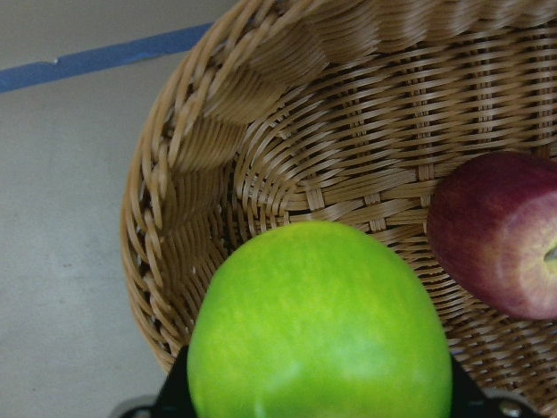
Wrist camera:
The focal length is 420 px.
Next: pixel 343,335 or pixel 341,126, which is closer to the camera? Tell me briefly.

Between pixel 343,335 and pixel 341,126, the one more in the foreground is pixel 343,335.

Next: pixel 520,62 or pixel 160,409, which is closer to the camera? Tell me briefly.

Between pixel 520,62 and pixel 160,409, the one more in the foreground is pixel 160,409.

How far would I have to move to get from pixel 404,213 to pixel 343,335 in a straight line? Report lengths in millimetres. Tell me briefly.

The segment joining pixel 404,213 and pixel 343,335 has a length of 138 millimeters.

